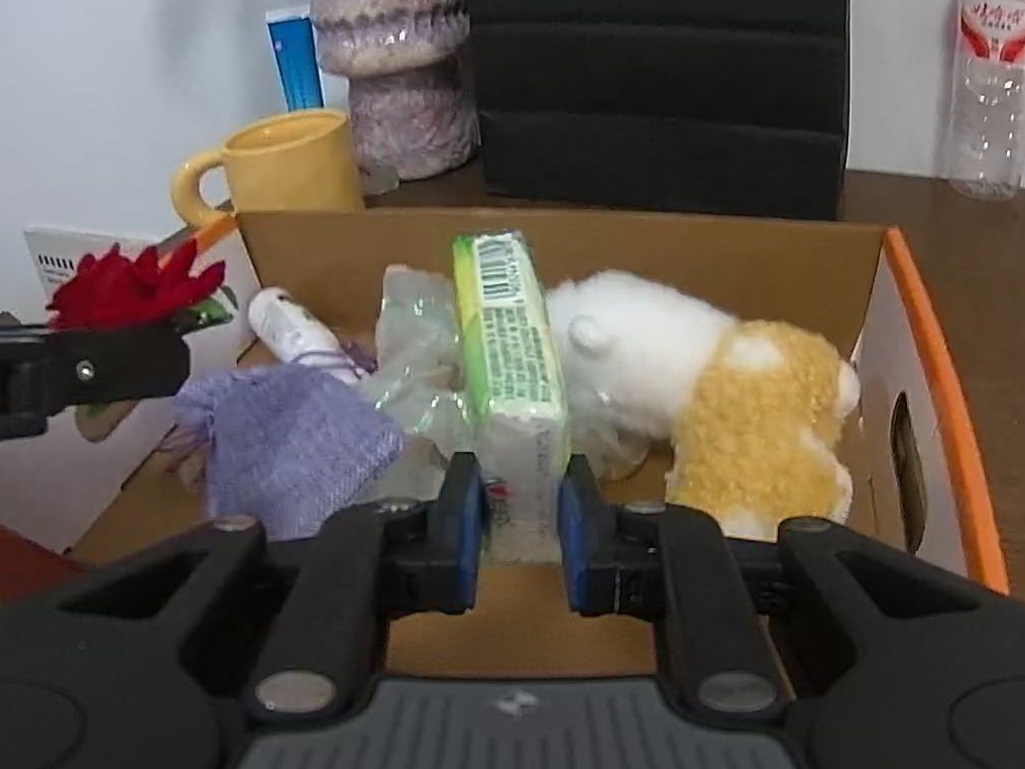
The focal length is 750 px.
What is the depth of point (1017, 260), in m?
0.394
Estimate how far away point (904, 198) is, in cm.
48.6
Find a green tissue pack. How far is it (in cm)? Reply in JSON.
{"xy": [510, 364], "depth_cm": 13.5}
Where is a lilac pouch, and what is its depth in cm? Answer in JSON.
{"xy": [294, 440], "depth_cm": 25.4}
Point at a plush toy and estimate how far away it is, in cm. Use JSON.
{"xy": [722, 385], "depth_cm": 23.8}
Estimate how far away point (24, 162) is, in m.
1.042
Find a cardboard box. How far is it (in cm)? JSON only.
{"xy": [939, 374], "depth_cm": 20.2}
